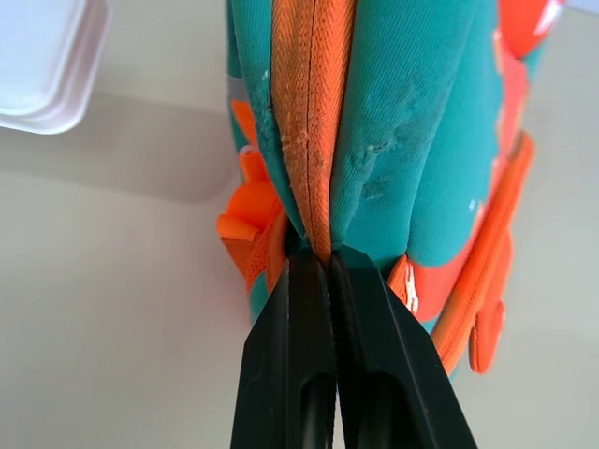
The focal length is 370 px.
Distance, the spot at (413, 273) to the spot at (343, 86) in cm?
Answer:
6.8 centimeters
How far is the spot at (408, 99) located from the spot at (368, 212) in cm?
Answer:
3.0 centimeters
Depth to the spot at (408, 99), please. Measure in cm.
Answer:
6.9 centimeters
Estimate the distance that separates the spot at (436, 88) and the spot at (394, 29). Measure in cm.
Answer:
1.4 centimeters
